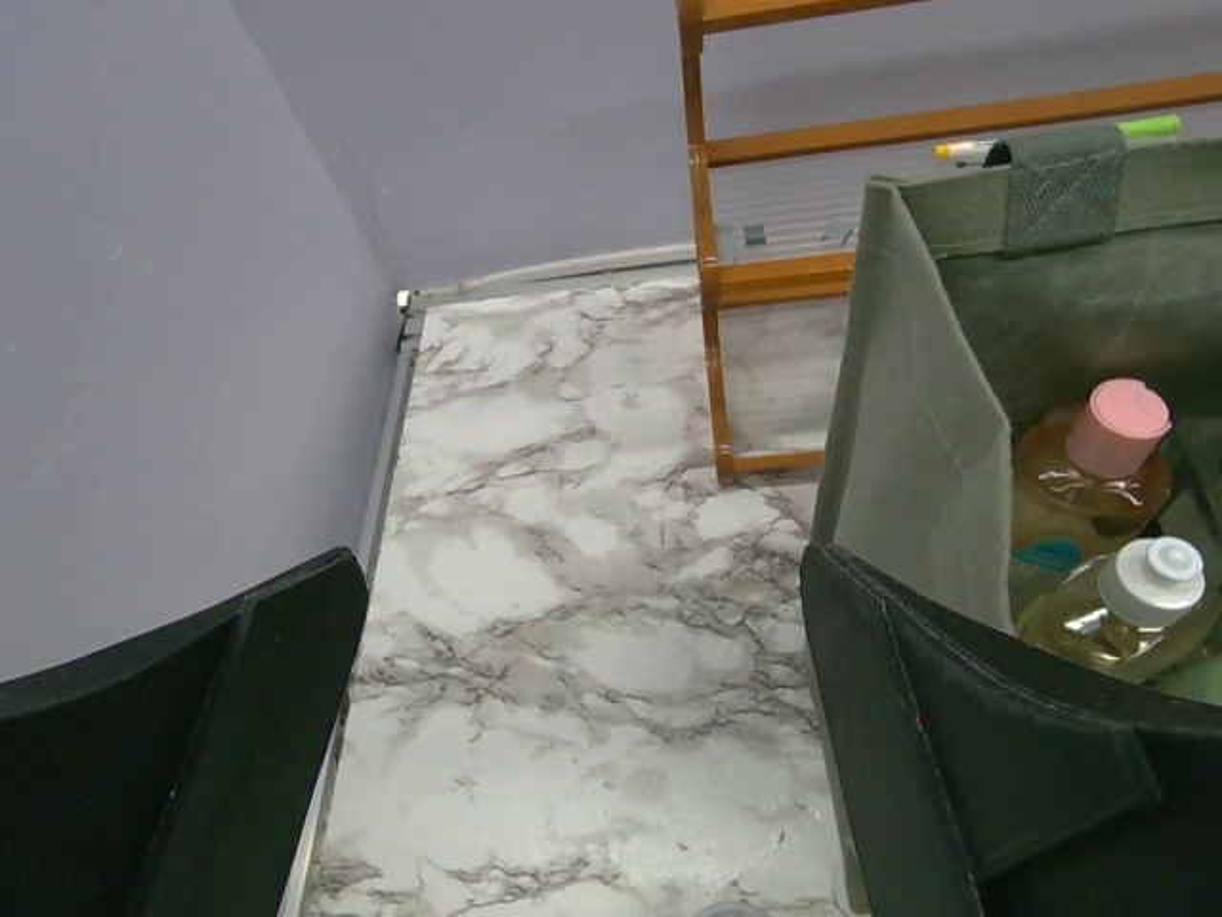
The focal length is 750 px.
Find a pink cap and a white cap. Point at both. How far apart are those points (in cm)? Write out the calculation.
Pink cap: pixel (1121, 425), depth: about 29.7 cm
White cap: pixel (1152, 581), depth: about 28.3 cm
Offset in the image plane: about 6.1 cm
Depth offset = 29.7 - 28.3 = 1.4 cm
Straight-line distance = sqrt(offset in the image plane^2 + depth offset^2) = sqrt(6.1^2 + 1.4^2) = 6.3 cm
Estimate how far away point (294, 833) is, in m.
0.12
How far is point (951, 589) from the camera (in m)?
0.22
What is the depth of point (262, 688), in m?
0.10
